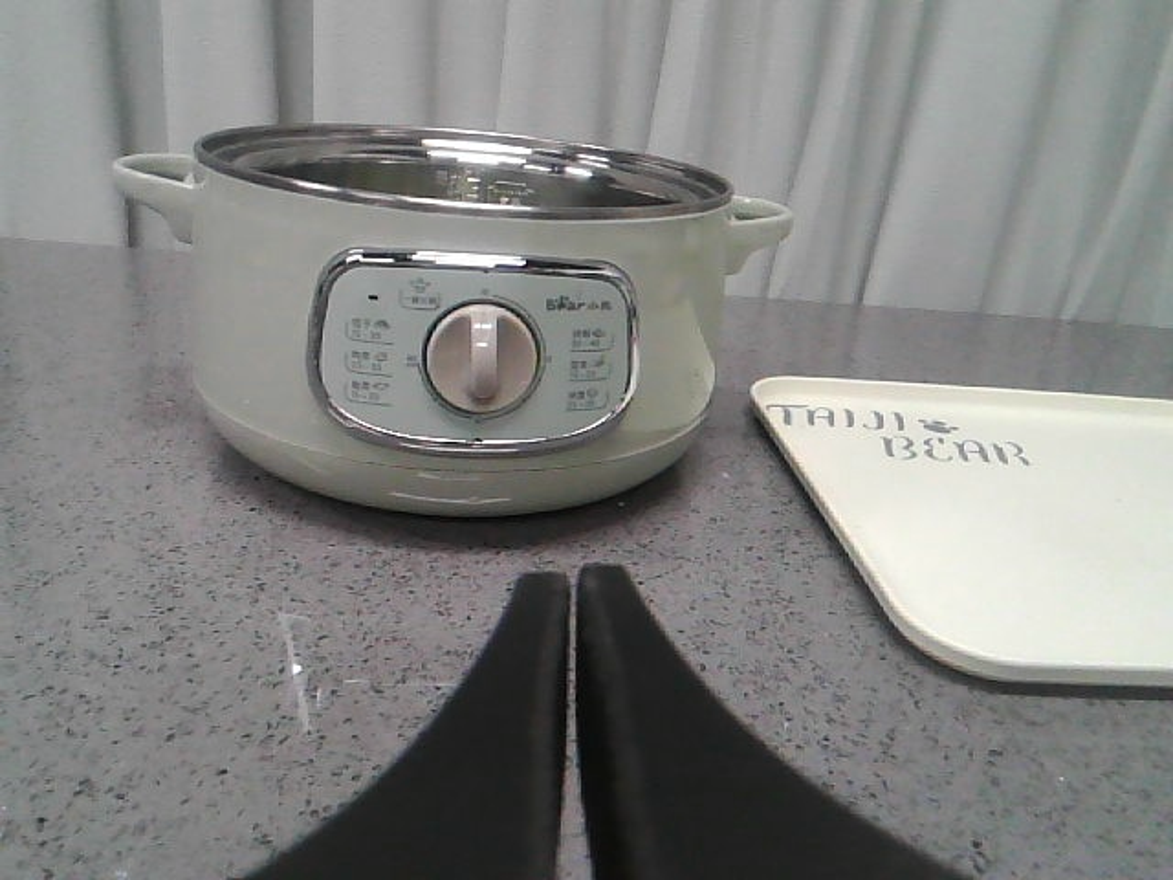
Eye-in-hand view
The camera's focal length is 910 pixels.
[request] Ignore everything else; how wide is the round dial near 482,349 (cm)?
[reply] My estimate is 3.9 cm.
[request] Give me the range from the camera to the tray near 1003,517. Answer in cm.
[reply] 41.3 cm from the camera.
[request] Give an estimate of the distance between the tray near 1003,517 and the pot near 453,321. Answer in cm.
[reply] About 27.1 cm, straight-line.
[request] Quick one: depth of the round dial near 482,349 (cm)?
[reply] 30.4 cm.
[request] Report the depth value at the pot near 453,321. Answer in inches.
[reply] 12.1 in.
